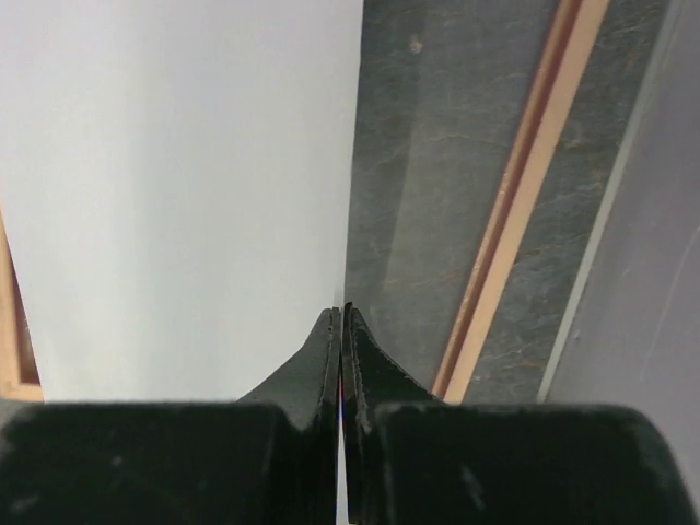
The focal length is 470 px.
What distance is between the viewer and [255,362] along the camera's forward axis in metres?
0.284

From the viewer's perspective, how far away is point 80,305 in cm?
28.1

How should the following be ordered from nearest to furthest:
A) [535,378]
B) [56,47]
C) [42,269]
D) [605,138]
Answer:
1. [56,47]
2. [42,269]
3. [605,138]
4. [535,378]

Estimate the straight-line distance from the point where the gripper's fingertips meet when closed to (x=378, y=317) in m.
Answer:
0.208

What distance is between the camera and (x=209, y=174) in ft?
0.826

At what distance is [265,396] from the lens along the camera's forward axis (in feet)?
0.258

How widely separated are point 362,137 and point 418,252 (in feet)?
0.296

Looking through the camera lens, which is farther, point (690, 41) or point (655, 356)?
point (655, 356)

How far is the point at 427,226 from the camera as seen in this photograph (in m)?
0.329

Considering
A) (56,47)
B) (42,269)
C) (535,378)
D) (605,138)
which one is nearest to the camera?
(56,47)

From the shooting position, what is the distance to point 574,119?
1.017 feet

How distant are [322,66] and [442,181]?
119mm

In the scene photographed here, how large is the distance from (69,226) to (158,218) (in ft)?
0.175

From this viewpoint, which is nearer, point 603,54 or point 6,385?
point 603,54

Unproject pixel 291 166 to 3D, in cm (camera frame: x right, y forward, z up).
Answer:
(-3.1, 25.0, 5.1)

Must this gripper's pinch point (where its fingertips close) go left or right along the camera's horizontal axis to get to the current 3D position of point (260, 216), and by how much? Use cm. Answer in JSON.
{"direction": "left", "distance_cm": 4.6}

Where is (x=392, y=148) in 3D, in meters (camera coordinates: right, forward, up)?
(0.027, 0.304, 0.073)

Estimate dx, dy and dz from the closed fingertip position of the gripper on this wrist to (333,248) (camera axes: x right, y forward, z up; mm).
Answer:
(-7, 115, 25)

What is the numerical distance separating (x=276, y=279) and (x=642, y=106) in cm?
26.5

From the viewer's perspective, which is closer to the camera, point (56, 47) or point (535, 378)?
point (56, 47)

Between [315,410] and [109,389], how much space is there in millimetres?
277

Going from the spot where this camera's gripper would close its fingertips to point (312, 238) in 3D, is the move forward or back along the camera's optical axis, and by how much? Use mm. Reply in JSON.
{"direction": "forward", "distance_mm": 113}

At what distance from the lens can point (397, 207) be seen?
32.1cm

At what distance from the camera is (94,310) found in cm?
28.1

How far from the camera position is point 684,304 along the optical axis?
30.3 cm

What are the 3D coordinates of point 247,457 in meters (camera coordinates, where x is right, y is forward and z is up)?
(-0.007, 0.031, -0.013)

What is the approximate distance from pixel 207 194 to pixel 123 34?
8.6 centimetres
